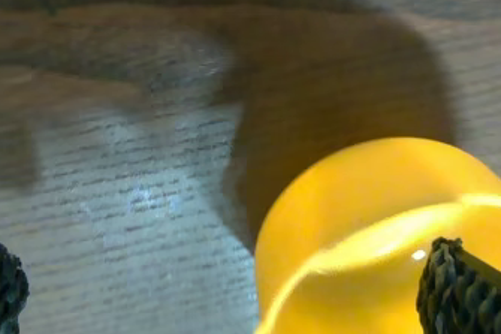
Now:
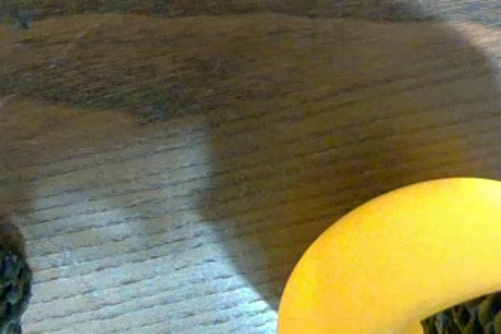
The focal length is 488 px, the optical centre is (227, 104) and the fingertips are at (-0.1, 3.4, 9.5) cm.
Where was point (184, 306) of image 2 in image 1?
[179, 251]
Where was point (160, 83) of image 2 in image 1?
[159, 59]
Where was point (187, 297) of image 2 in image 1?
[181, 243]
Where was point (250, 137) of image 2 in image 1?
[233, 105]
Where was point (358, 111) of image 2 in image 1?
[321, 84]
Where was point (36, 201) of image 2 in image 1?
[57, 157]
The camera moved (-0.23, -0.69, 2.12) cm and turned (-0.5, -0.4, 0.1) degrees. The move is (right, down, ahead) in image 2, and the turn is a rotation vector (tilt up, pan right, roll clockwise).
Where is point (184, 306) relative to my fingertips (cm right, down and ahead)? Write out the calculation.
Same point in image 1: (179, 251)
Lens distortion: small
Corrected for the turn = (179, 251) rotated by (0.5, 0.4, -0.1) degrees = (183, 246)
Disparity in y = 246 - 306 = -60 px
Pixels from centre = 246 - 104 = 142 px
Depth = (focal length · move down - pixels from centre · move ahead) / disparity = (488 · (-0.69) - 142 · 2.12) / (-60) = (-336.72 - 301.04) / (-60) = -637.76 / (-60) = 10.6 cm
Right of the camera = (x - centre x) · depth / focal length = (184 - 227) · 10.6 / 488 = -0.9 cm
Down from the camera = (y - centre y) · depth / focal length = (306 - 104) · 10.6 / 488 = 4.4 cm
From the fingertips = (right, down, depth) - fingertips = (-0.9, 4.4, 10.6) - (-0.1, 3.4, 9.5) = (-0.8, 1.0, 1.1) cm
Between the fingers? maybe
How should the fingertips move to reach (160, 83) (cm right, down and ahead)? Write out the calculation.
Same point in image 1: (159, 59)
Lens distortion: small
Corrected for the turn = (159, 59) rotated by (0.5, 0.4, -0.1) degrees = (162, 55)
Disparity in y = 55 - 83 = -28 px
Pixels from centre = 55 - 104 = -49 px
Depth = (focal length · move down - pixels from centre · move ahead) / disparity = (488 · (-0.69) - (-49) · 2.12) / (-28) = (-336.72 - (-103.88)) / (-28) = -232.84 / (-28) = 8.3 cm
Right of the camera = (x - centre x) · depth / focal length = (160 - 227) · 8.3 / 488 = -1.1 cm
Down from the camera = (y - centre y) · depth / focal length = (83 - 104) · 8.3 / 488 = -0.4 cm
From the fingertips = (right, down, depth) - fingertips = (-1.1, -0.4, 8.3) - (-0.1, 3.4, 9.5) = (-1.0, -3.8, -1.2) cm
Between the fingers? no
